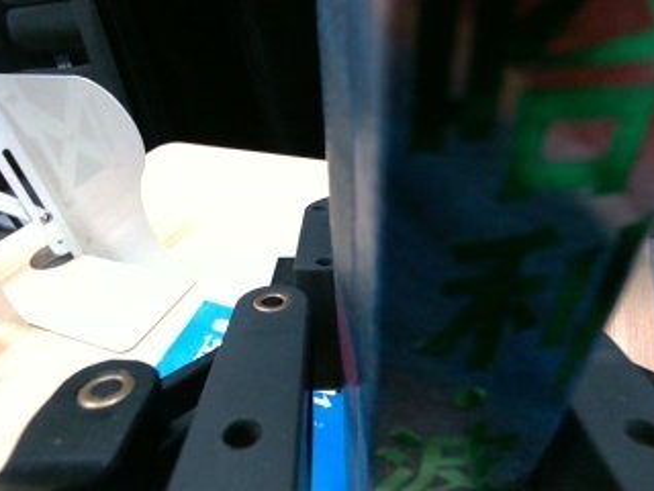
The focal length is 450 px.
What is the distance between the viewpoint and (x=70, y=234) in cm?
42.3

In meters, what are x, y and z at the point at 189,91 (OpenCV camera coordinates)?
(-0.432, -0.485, 1.420)

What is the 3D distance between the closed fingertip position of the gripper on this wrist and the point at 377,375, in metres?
0.062

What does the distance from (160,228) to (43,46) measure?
1.961 m

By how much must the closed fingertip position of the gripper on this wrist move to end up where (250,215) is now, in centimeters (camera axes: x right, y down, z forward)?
(-9.5, -3.3, 35.4)

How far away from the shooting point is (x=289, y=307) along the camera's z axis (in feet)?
0.249

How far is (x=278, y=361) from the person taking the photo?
6.3 cm

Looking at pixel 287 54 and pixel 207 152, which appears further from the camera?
pixel 287 54

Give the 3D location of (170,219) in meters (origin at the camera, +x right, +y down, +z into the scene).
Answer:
(-0.163, -0.027, 0.475)

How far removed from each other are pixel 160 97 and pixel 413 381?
156.1 centimetres

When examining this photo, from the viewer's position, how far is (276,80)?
130.6 centimetres

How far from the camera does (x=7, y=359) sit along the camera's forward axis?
0.341 meters

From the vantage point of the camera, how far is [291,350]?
2.57 inches

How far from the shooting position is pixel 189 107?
1.449m

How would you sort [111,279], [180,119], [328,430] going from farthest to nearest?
1. [180,119]
2. [111,279]
3. [328,430]

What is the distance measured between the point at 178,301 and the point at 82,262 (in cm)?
12.6

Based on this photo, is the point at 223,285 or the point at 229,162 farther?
the point at 229,162

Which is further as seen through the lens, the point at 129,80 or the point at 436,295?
the point at 129,80

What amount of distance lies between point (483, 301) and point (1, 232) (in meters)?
1.960

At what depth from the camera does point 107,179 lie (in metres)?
0.352

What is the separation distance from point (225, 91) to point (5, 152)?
1.092 m

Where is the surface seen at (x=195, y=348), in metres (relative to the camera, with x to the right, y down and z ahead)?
(-0.093, 0.074, 0.321)

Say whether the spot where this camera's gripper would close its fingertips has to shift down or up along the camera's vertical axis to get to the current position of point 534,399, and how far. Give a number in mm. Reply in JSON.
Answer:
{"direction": "down", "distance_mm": 17}

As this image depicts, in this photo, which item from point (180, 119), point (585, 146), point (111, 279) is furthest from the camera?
point (180, 119)

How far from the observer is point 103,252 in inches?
16.60

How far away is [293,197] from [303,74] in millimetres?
896

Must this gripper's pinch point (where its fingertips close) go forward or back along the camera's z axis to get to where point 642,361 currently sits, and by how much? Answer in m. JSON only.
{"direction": "forward", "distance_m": 0.160}
